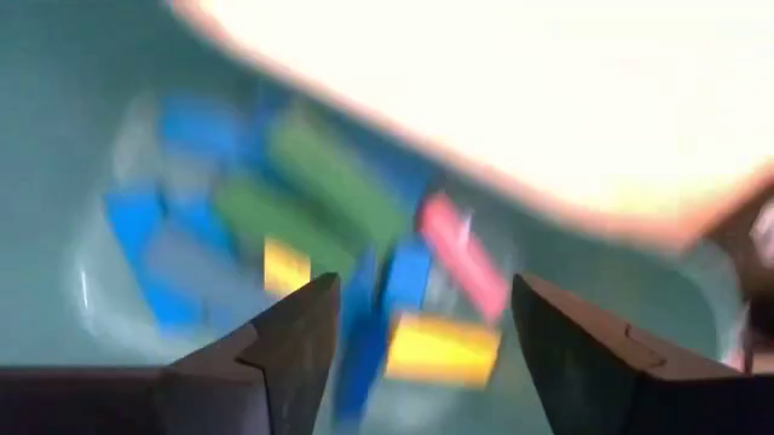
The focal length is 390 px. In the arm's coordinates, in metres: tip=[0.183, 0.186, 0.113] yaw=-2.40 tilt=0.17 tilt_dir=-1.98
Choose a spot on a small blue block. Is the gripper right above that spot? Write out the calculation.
Small blue block: pixel (367, 343)
Where the gripper would land: (374, 191)
Gap right in the picture ≈ -0.007 m
Gap up in the picture ≈ -0.093 m
Picture right, in the arm's axes = (cos(yaw), sin(yaw)) = (cos(-2.40), sin(-2.40)) = (-0.737, -0.675)
Picture up, in the arm's axes = (-sin(yaw), cos(yaw)) = (0.675, -0.737)
Move = gap right × picture right + gap up × picture up = -0.007 × (-0.737, -0.675) + (-0.093) × (0.675, -0.737) = (-0.058, 0.073) m
Target = tip + move = (0.183, 0.186) + (-0.058, 0.073) = (0.125, 0.259) m
Length of the move = √((-0.058)² + 0.073²) = 0.093 m
Lined up (within 0.02 m)? 0.093 ≥ 0.02, so no
